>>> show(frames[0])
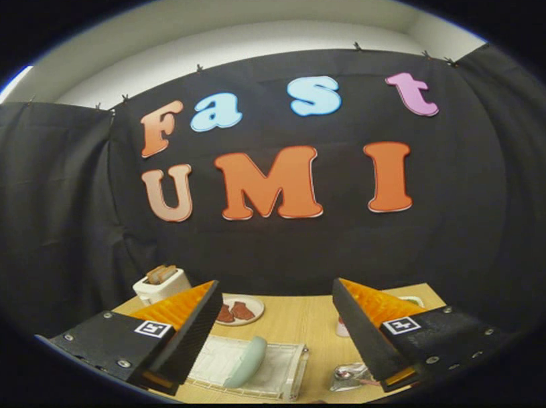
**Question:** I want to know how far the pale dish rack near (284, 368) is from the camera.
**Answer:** about 35.7 centimeters

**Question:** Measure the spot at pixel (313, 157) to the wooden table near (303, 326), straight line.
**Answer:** about 60.3 centimeters

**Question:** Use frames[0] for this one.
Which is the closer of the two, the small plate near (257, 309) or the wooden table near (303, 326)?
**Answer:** the wooden table

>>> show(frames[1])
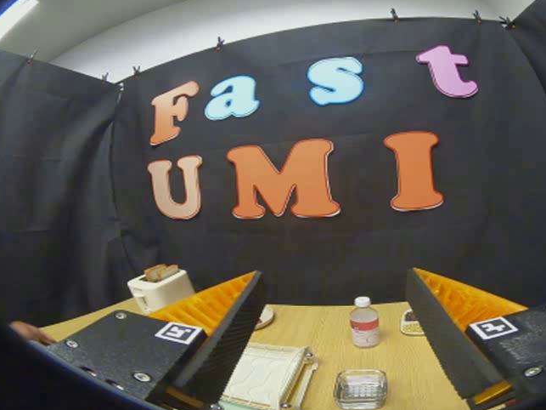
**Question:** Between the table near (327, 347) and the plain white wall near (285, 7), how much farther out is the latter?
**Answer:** about 54.4 centimeters

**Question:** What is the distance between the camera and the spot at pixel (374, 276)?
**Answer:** about 74.0 centimeters

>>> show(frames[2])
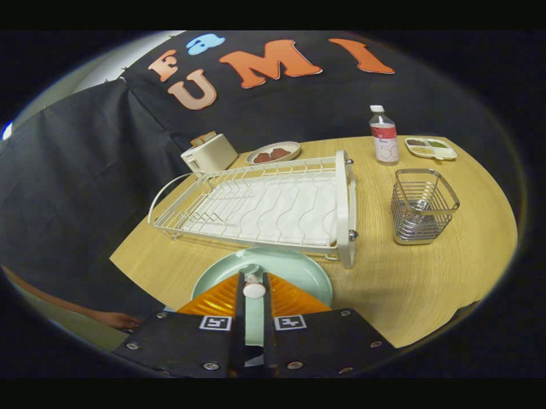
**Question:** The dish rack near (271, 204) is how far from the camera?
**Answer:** about 40.5 centimeters

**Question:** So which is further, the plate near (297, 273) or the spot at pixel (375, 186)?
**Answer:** the spot at pixel (375, 186)

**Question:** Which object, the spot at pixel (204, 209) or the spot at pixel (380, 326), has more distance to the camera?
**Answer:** the spot at pixel (204, 209)

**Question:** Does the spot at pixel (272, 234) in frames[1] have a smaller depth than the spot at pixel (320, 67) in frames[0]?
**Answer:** no

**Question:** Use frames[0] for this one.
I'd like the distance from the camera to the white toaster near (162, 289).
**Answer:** about 57.6 centimeters

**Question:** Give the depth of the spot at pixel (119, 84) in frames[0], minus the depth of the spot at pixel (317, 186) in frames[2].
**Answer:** 55.0 centimeters

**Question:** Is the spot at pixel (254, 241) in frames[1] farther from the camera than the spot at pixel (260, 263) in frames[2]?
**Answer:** yes

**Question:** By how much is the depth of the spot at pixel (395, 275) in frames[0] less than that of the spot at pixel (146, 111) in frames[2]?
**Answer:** 14.9 centimeters

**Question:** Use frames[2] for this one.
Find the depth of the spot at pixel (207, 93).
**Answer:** about 66.4 centimeters

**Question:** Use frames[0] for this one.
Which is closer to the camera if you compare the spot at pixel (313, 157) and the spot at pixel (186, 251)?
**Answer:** the spot at pixel (313, 157)

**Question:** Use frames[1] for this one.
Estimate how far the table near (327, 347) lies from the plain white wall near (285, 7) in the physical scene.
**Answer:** about 171.6 centimeters

